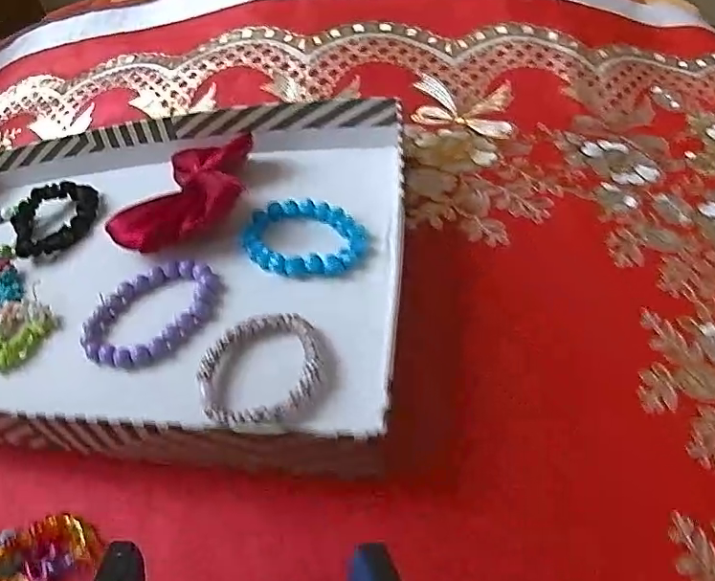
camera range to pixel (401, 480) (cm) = 21.9
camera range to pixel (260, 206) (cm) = 33.8
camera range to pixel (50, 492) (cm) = 22.3
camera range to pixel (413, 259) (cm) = 30.0
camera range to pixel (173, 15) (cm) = 47.6
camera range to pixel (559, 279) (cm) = 28.4
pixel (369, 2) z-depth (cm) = 43.9
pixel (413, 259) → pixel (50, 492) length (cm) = 20.8
